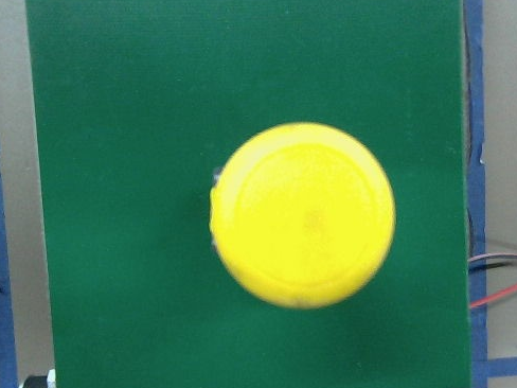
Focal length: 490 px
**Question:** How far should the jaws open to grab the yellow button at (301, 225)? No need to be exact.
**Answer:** 5 centimeters

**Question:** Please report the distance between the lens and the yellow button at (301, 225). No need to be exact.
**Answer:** 14 centimeters

